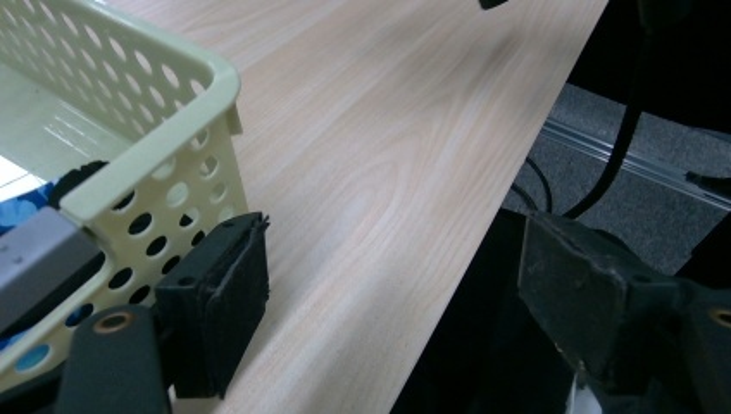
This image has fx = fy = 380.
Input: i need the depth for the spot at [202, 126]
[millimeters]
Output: 106
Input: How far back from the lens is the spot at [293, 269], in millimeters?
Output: 172
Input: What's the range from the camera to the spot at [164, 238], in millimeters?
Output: 136
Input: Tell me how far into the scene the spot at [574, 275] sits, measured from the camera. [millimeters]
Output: 75
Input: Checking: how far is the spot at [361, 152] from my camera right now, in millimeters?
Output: 218
